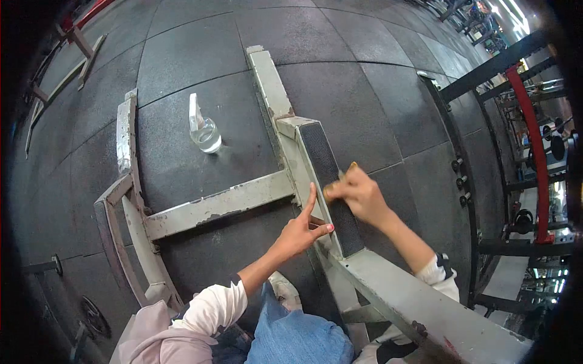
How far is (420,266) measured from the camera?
28.6 cm

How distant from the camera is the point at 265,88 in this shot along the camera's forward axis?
1.786 feet

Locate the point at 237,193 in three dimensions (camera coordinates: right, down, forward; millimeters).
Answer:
(-155, 31, 494)

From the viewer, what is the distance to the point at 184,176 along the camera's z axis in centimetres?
50.8

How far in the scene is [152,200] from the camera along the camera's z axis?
466 mm

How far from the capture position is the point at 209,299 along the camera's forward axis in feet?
0.761

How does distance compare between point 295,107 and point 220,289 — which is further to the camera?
point 295,107

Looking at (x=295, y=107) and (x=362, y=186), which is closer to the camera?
(x=362, y=186)

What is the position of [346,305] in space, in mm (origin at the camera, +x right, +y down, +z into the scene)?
(172, 411, 504)

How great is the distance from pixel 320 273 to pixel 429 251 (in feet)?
1.154

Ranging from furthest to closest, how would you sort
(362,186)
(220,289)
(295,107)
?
(295,107) → (362,186) → (220,289)

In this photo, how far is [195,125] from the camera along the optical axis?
35.2cm

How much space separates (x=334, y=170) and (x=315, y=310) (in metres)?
0.493

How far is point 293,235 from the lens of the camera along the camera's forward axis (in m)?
0.338

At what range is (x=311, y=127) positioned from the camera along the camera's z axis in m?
0.390

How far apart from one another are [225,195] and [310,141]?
27.3 centimetres

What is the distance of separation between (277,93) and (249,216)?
38.7 centimetres

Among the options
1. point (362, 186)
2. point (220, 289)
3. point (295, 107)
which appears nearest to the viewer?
point (220, 289)

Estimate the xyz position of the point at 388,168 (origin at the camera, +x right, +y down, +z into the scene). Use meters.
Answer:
(0.363, -0.052, 0.659)

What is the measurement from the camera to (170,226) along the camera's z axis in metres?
0.435

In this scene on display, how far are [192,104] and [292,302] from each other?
59.6 cm

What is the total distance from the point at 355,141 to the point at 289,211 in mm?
339
